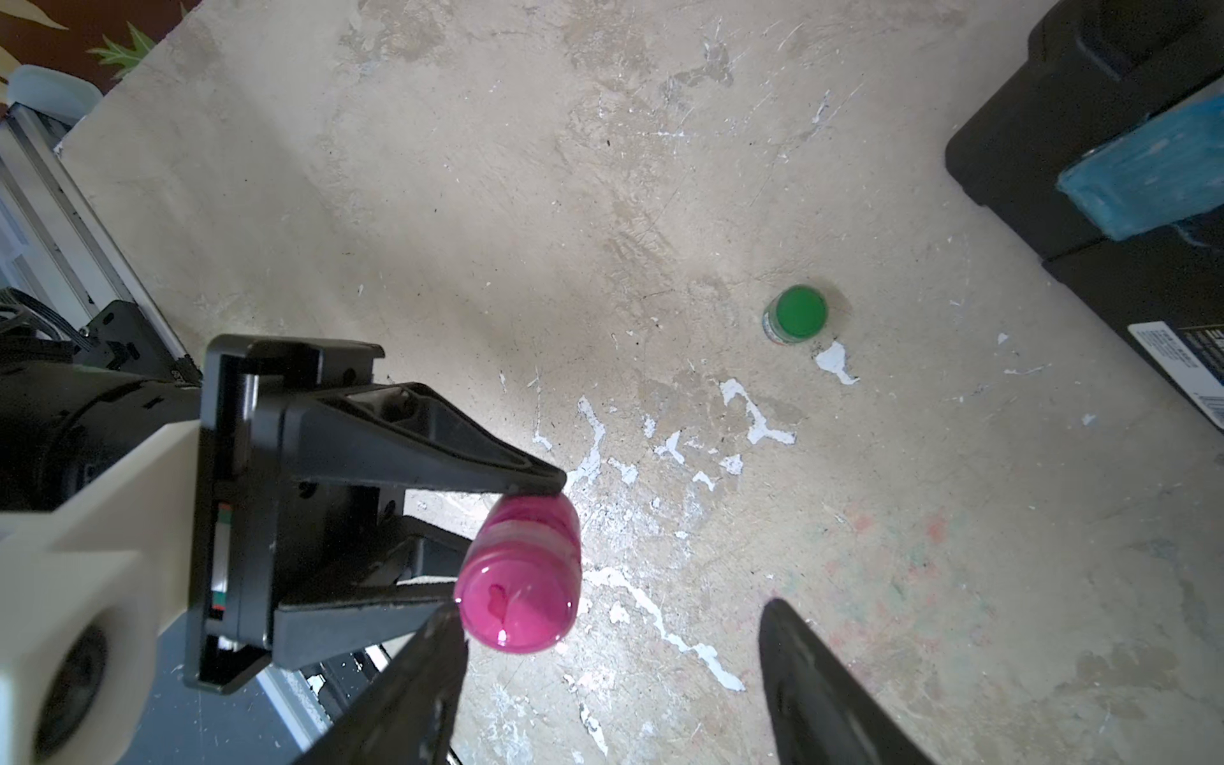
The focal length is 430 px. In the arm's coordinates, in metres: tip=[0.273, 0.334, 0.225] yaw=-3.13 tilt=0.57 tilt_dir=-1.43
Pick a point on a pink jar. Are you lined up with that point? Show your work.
Pink jar: pixel (520, 575)
Where the gripper would land: (636, 489)
Gap right in the picture: about -0.025 m
Gap up in the picture: about 0.005 m (as if seen from straight overhead; perspective puts the point's pixel below the landing spot)
Picture right, in the arm's axes = (cos(yaw), sin(yaw)) = (cos(-3.13), sin(-3.13)) = (-1.000, -0.012)
Picture up, in the arm's axes = (-sin(yaw), cos(yaw)) = (0.012, -1.000)
Move = gap right * picture right + gap up * picture up = -0.025 * (-1.000, -0.012) + 0.005 * (0.012, -1.000) = (0.025, -0.005) m
Goal = tip + move = (0.273, 0.334) + (0.025, -0.005) = (0.298, 0.329) m
Length of the move = sqrt(0.025^2 + (-0.005)^2) = 0.025 m
Lined up (within 0.02 m)? 0.025 >= 0.02, so no
